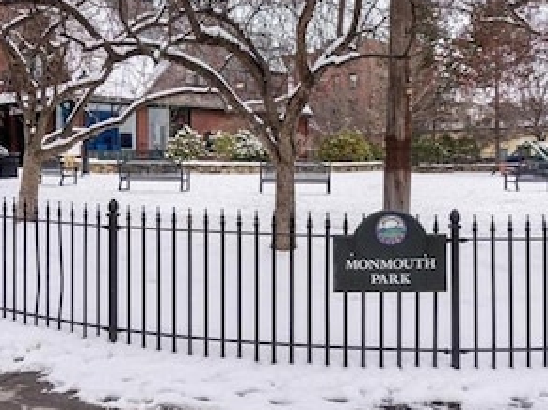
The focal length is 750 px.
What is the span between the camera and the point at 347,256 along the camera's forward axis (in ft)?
18.8

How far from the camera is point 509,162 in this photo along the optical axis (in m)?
34.7

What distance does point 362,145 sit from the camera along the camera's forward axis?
110 ft

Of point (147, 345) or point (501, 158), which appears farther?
point (501, 158)

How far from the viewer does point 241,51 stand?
897 centimetres

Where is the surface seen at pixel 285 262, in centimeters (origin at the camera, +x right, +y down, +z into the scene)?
(15, 71, 952)

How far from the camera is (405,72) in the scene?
10.1 m

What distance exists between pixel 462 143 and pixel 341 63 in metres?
29.8

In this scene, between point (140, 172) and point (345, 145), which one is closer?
point (140, 172)

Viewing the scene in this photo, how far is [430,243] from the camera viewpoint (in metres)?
5.75

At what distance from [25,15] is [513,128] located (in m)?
42.8

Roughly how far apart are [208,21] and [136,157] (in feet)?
70.2

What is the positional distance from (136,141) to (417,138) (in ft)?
48.1

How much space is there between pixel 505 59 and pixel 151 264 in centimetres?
717

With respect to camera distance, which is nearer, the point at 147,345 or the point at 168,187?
the point at 147,345

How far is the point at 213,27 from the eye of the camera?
9.80m

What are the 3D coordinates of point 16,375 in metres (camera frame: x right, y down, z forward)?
(-1.91, 1.25, 5.73)

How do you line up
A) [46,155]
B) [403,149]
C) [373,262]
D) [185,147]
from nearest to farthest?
[373,262] → [403,149] → [46,155] → [185,147]

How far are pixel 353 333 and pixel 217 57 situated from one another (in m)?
9.79

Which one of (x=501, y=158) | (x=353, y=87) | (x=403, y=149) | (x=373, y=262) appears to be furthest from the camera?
(x=353, y=87)

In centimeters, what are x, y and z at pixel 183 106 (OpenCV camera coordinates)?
(-494, -545, 4061)

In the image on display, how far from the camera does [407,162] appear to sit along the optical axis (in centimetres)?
1020

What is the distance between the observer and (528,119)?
49.6 metres
